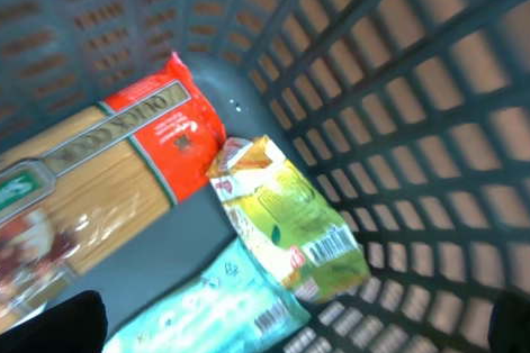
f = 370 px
If motion from the pasta packet at x=294, y=232's position to the teal packet at x=189, y=341's position continued one more equal step, would it end up to the right or left of the teal packet at x=189, y=341? Answer: Left
Moving from the teal packet at x=189, y=341 to the pasta packet at x=294, y=232, does the horizontal pixel coordinate increase? Answer: Yes
